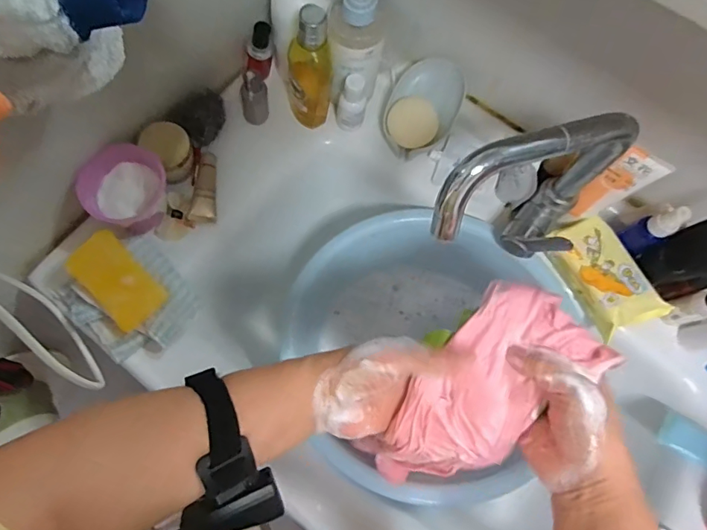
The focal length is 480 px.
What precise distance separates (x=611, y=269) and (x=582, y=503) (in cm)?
28.7

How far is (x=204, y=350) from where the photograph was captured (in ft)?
1.83

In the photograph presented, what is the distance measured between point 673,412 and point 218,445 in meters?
0.50

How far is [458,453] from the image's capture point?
382mm

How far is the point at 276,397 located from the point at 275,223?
343mm

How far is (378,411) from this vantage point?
1.258 ft

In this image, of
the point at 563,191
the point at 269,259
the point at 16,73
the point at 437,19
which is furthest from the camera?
the point at 269,259

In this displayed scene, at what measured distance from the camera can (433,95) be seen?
577 millimetres

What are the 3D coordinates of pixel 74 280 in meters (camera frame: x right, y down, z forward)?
(-0.293, 0.016, 0.478)

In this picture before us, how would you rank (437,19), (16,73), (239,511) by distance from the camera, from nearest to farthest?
(16,73) → (239,511) → (437,19)

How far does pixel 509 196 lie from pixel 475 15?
0.692 feet

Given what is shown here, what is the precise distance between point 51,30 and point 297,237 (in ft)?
1.40

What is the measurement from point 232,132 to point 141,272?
207mm

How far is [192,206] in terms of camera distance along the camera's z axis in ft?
1.79

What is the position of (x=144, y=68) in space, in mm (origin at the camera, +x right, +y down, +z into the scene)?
(-214, -201, 472)

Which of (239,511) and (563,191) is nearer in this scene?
(239,511)

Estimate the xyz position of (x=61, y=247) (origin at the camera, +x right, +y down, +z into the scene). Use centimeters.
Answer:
(-33.3, -2.0, 51.8)

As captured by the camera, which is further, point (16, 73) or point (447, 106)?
point (447, 106)

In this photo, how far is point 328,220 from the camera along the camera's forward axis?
0.68m

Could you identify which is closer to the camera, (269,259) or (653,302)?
(653,302)

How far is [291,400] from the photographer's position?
33.3 centimetres

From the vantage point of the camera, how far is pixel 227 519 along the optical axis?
0.33m

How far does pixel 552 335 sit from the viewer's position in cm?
37.4
